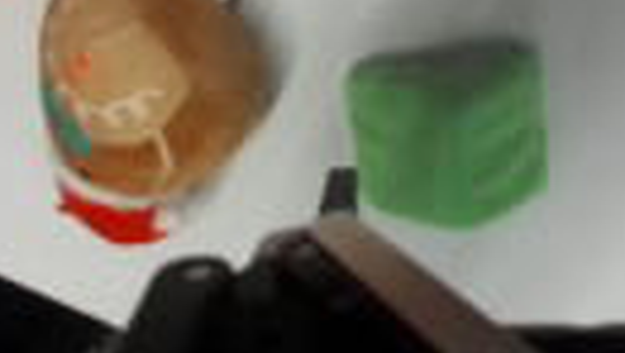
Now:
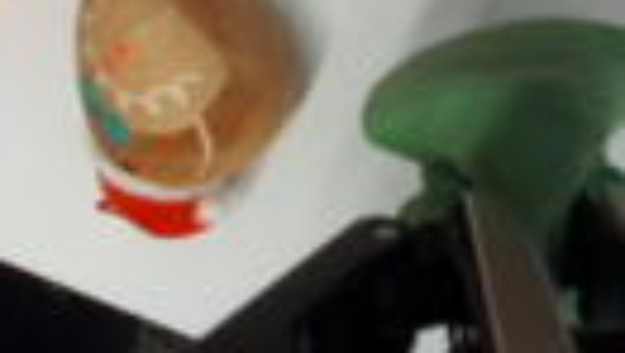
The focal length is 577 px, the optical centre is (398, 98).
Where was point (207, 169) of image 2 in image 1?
[165, 180]
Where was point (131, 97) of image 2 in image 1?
[90, 108]
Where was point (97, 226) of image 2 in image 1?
[56, 229]
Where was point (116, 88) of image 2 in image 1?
[76, 98]
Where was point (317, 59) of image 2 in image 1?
[284, 73]
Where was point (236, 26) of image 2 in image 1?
[200, 40]
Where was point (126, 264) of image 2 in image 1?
[85, 267]
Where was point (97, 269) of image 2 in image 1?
[56, 271]
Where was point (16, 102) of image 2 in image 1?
out of view
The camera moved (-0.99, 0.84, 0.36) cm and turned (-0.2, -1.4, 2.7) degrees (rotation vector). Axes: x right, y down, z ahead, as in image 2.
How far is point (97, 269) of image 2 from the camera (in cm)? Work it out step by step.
Match in image 1: (56, 271)
Lens distortion: small
With the camera's turn undone = (56, 271) rotated by (0.2, 1.4, -2.7) degrees = (83, 282)
Shift in x = 83 - 97 = -14 px
Pixels from centre = 83 - 398 = -315 px
Depth = (focal length · move right - pixels from centre · move ahead) / shift = (577 · (-0.99) - (-315) · 0.36) / (-14) = (-571.23 - (-113.4)) / (-14) = -457.83 / (-14) = 32.7 cm
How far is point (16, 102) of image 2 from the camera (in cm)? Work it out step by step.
Match in image 1: out of view, so can't triangulate
Depth by eye ≈ 30.4 cm
